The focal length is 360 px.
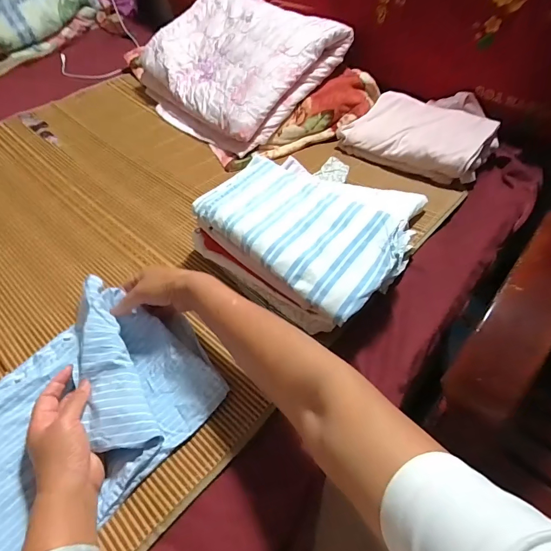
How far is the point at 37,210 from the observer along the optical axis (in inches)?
28.55

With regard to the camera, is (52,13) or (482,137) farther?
(52,13)

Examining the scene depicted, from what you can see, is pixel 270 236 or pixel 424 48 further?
pixel 424 48

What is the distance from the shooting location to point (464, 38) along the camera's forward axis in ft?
2.38

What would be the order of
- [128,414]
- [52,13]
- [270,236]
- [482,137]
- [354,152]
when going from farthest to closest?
[52,13], [354,152], [482,137], [270,236], [128,414]

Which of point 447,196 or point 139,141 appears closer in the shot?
point 447,196

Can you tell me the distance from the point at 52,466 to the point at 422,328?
1.583ft

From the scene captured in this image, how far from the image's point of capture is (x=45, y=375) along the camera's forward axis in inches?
18.56

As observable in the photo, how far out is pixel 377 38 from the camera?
81.9cm

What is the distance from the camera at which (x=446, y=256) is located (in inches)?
24.18

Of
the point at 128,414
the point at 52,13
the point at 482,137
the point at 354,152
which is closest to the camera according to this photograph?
the point at 128,414

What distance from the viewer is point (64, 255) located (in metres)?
0.65

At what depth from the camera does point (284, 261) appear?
19.37 inches

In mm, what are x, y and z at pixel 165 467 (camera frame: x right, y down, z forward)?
(-125, 219, 413)

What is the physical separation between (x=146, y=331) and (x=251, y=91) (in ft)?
1.90

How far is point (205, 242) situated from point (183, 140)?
1.375 ft

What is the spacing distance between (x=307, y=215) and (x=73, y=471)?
1.379 ft

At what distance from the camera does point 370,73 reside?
857 mm

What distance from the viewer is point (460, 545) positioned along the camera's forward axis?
0.638ft

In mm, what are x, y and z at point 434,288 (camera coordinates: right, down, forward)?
(245, 20, 559)

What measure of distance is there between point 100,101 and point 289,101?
1.721 feet

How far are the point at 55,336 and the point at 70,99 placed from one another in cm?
73.9

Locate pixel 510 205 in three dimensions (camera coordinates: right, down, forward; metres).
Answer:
(0.461, -0.139, 0.711)
